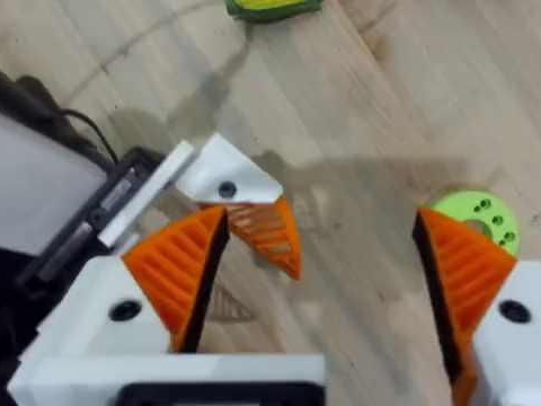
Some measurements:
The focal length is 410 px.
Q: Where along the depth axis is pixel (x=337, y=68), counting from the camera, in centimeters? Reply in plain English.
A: The estimated depth of pixel (x=337, y=68) from the camera is 39.3 cm.
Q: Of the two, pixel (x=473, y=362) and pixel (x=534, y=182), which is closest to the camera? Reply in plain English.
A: In the comparison between pixel (x=473, y=362) and pixel (x=534, y=182), the closer to the camera is pixel (x=473, y=362).
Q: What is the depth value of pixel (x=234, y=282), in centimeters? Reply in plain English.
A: By my estimate, pixel (x=234, y=282) is 42.5 cm from the camera.
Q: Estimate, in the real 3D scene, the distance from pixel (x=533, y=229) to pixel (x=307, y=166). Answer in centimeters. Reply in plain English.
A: Pixel (x=533, y=229) and pixel (x=307, y=166) sit about 23.0 cm from each other.
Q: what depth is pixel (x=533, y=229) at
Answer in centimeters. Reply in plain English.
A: The distance from the camera to pixel (x=533, y=229) is 38.0 cm.
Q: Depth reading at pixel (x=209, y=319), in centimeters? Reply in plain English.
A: The camera depth at pixel (x=209, y=319) is 43.2 cm.
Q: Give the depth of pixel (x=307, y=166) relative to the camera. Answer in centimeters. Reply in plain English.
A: The distance between the lens and pixel (x=307, y=166) is 40.4 cm.
